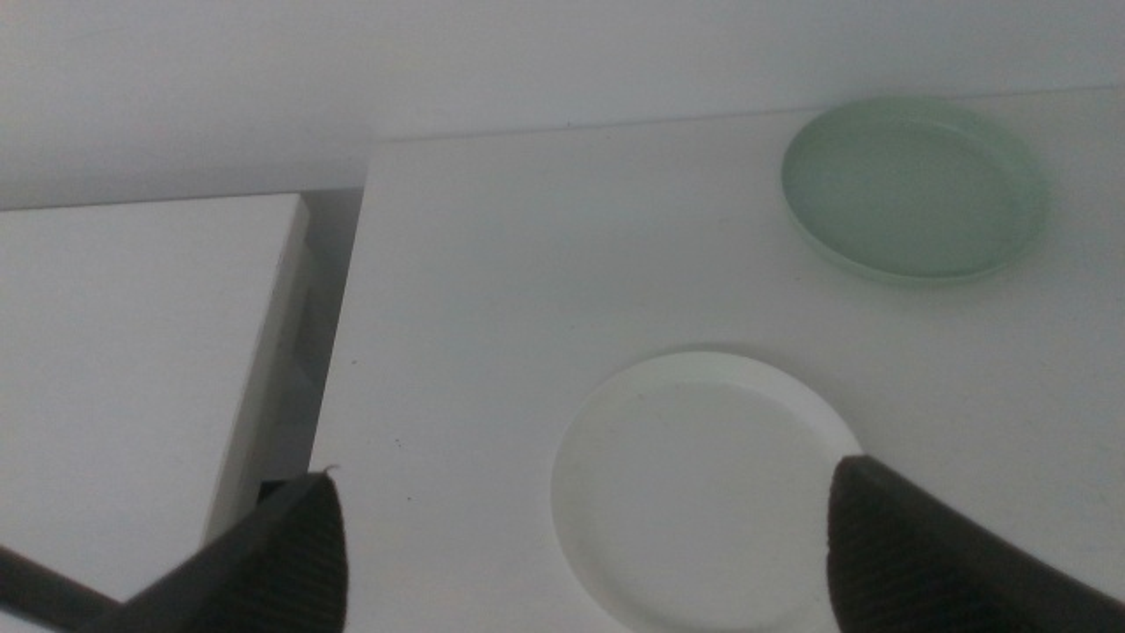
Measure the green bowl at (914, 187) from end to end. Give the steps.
Real span ≈ 18.6 cm
Edge pixels: (783, 189), (1046, 189)
Apparent span = 1046 - 783 = 263 px
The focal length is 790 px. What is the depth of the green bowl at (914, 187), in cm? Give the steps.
Depth = focal length · real span / apparent span = 790 · 18.6 / 263 = 55.9 cm
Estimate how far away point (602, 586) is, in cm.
45.1
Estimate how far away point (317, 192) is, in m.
0.749
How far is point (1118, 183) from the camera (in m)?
0.584
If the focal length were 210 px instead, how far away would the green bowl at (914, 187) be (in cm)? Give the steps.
Depth = focal length · real span / apparent span = 210 · 18.6 / 263 = 14.9 cm
